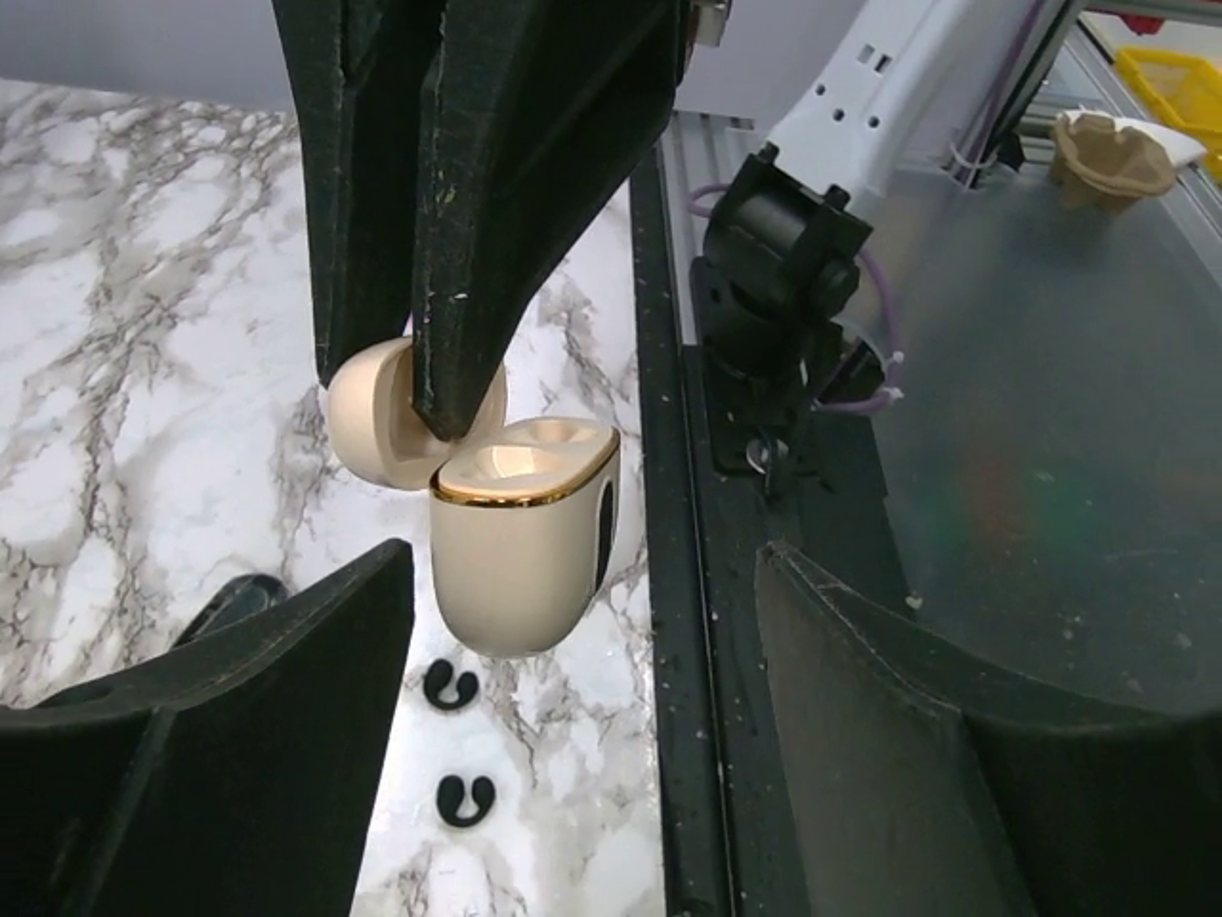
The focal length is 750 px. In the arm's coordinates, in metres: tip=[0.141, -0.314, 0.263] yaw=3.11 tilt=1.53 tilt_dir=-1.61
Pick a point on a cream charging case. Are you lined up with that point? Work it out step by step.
Cream charging case: pixel (524, 505)
Going straight down, the gripper lands at: (584, 561)
Offset right in the picture ≈ -0.011 m
Offset up in the picture ≈ -0.018 m, after correcting for the viewing angle (in raw pixels, the point is above the landing spot)
Picture right, in the arm's axes = (cos(yaw), sin(yaw)) = (cos(3.11), sin(3.11)) = (-1.000, 0.032)
Picture up, in the arm's axes = (-sin(yaw), cos(yaw)) = (-0.032, -1.000)
Move = offset right × picture right + offset up × picture up = -0.011 × (-1.000, 0.032) + (-0.018) × (-0.032, -1.000) = (0.012, 0.018) m
Target = tip + move = (0.141, -0.314) + (0.012, 0.018) = (0.153, -0.296) m
Distance to move = √(0.012² + 0.018²) = 0.022 m
Lined up (within 0.02 m)? 0.022 ≥ 0.02, so no
